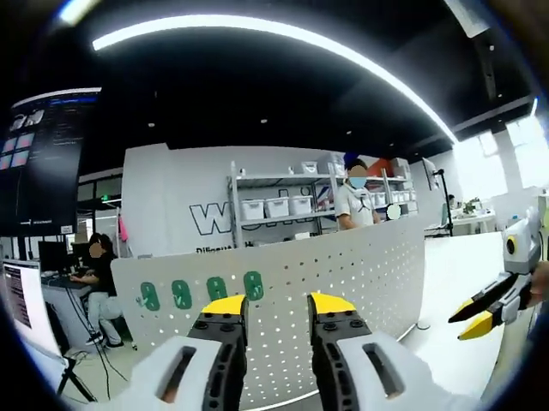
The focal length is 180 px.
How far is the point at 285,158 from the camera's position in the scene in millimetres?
3144

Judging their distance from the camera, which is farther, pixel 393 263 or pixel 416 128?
pixel 416 128

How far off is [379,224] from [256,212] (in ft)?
6.307

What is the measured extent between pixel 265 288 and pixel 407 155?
5491 mm

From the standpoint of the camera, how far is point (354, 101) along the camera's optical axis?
2103mm

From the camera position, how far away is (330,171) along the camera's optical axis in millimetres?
2657

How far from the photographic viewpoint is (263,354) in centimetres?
22.7

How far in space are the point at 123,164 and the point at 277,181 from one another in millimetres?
2773

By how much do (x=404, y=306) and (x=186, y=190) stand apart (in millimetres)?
2813

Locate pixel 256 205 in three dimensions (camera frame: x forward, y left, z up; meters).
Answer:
(2.199, 0.242, 0.071)

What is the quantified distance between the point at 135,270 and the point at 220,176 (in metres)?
2.702

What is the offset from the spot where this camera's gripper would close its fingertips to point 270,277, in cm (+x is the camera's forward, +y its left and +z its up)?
(12.4, 0.5, -4.5)

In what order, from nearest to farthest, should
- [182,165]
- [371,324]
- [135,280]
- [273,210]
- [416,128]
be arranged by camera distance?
[135,280] → [371,324] → [273,210] → [182,165] → [416,128]

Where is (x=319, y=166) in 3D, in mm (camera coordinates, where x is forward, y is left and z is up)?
(2876, -717, 733)

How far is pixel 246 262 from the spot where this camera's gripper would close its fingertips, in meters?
0.123

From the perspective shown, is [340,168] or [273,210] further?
[340,168]

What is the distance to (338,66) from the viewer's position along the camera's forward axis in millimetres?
1498

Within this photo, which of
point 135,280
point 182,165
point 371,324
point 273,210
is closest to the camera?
point 135,280

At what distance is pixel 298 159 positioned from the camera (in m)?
3.233

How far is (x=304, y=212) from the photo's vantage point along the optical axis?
8.079 feet

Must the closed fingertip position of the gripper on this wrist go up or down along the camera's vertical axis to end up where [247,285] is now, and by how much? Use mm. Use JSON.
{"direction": "down", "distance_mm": 54}

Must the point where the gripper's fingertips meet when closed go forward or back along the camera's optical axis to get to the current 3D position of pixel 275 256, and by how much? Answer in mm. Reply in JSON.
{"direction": "forward", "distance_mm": 130}

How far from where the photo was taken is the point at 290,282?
0.256 m

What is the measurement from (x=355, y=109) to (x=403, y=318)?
9.239ft

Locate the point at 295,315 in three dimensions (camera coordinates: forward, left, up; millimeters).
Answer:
(252, -31, -166)

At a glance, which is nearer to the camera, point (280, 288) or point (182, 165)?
point (280, 288)

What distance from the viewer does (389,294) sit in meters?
0.326
